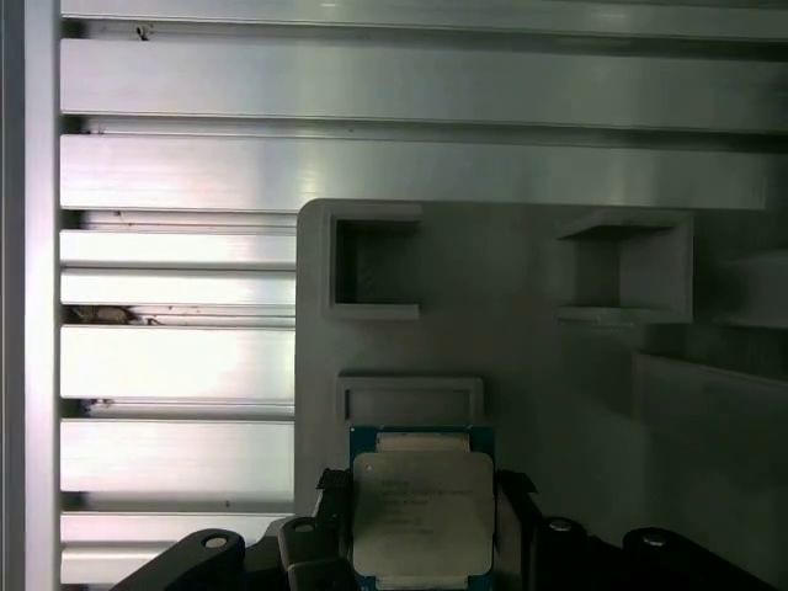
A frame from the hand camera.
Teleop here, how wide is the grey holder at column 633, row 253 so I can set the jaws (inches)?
1.8 inches.

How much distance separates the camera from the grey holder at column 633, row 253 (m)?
0.190 metres.

